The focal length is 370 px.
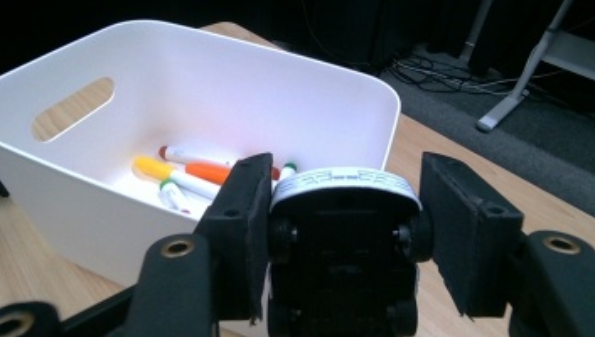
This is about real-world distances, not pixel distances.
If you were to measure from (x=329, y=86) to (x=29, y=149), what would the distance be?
0.238m

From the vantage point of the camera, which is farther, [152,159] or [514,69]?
[514,69]

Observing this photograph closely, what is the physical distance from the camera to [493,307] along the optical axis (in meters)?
0.075

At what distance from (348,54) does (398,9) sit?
0.320 m

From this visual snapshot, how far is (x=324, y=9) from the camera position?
1655 millimetres

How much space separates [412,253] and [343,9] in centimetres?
171.6

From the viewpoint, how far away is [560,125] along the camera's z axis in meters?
1.732

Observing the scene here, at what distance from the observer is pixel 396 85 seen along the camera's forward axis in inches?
74.09

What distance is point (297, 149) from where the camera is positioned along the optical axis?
0.373 m

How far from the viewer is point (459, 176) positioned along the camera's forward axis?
8.5cm

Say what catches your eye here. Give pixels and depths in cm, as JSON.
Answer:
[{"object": "bin", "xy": [213, 80], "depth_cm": 35.6}, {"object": "small black-and-white toy car", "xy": [344, 240], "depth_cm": 9.3}]

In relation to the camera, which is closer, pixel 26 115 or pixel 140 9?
pixel 26 115

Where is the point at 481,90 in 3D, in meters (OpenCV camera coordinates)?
(0.993, -0.423, 1.912)

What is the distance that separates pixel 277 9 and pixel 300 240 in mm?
1710

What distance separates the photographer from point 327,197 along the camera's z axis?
9.1 cm

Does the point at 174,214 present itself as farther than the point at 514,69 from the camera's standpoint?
No

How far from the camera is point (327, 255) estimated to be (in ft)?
0.308

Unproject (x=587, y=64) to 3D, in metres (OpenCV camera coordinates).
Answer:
(1.313, -0.469, 1.567)
